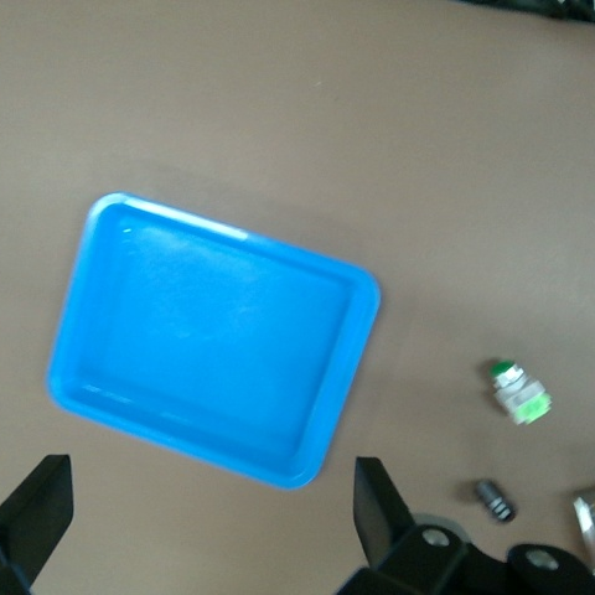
Measured across, the blue tray near (212,337) comes to 33.1 centimeters.
Relative to the camera, the blue tray near (212,337) sits at a depth of 56.3 centimeters.
